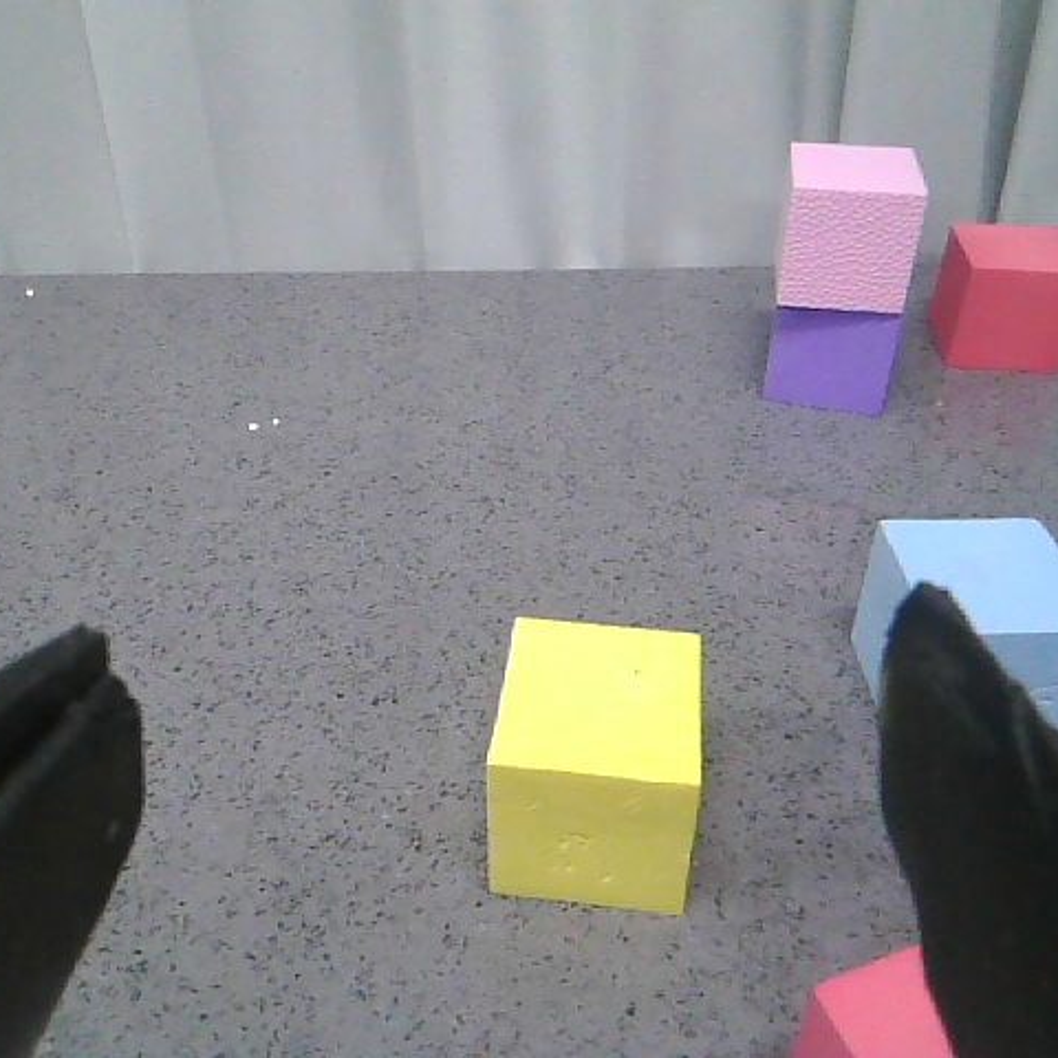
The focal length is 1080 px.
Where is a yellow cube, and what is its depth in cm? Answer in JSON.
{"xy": [596, 739], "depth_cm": 30.9}
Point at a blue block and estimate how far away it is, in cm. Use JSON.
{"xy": [1003, 567], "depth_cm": 37.2}
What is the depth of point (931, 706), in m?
0.094
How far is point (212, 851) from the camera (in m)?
0.350
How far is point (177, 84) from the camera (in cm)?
63.3
